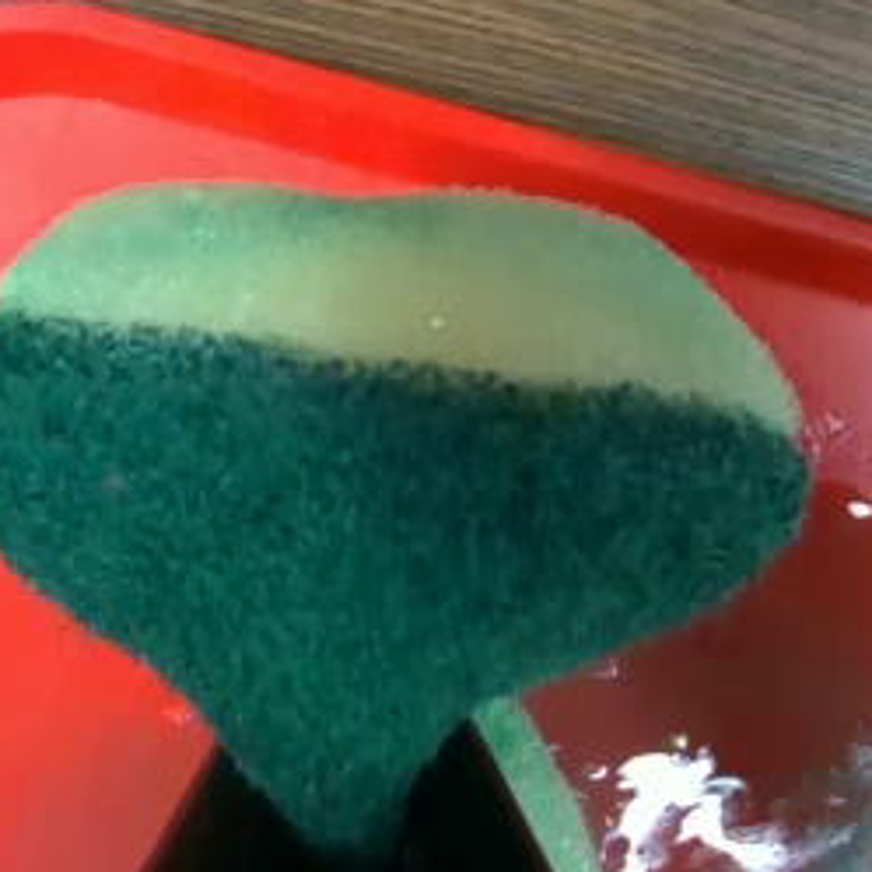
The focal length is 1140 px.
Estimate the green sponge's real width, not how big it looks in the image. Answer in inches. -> 1.7 inches
